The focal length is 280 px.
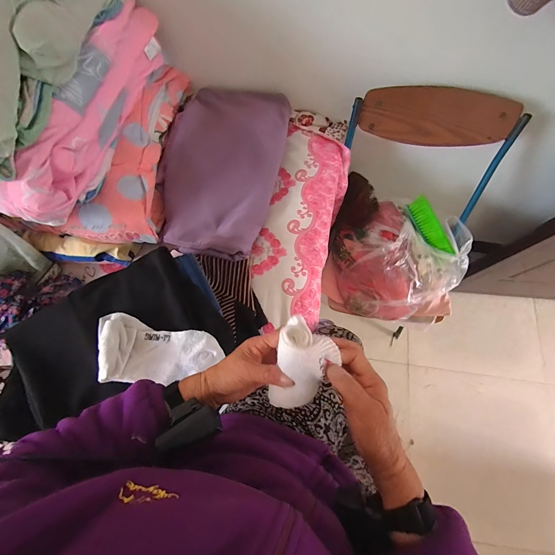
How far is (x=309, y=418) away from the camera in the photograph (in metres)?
0.483

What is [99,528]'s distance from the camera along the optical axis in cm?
19.3

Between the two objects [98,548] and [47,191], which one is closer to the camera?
[98,548]

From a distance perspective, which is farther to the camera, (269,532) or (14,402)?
(14,402)

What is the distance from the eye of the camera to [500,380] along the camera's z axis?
1.266 meters

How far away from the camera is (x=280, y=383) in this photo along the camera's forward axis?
1.067 ft

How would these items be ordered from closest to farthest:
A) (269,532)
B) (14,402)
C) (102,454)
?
(269,532) < (102,454) < (14,402)

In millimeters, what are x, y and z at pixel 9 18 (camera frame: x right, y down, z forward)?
(-363, -351, 381)

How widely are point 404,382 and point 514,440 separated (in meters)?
0.546

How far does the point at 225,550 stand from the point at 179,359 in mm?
320

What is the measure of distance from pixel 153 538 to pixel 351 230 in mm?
822

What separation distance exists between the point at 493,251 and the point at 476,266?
8.6 centimetres

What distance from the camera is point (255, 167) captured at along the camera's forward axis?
0.657 metres

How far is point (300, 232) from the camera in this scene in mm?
669

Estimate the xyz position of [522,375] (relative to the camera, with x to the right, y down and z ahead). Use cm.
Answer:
(109.2, 43.5, 125.1)

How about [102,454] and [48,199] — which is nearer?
[102,454]

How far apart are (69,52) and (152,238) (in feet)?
1.062

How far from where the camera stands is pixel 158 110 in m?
0.664

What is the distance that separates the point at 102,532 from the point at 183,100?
884 millimetres

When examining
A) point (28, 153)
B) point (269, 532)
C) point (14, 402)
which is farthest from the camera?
point (14, 402)

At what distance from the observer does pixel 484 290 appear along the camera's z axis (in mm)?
1257

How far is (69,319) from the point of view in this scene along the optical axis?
18.64 inches

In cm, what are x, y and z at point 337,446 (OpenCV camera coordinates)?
(10.9, 30.5, 50.7)
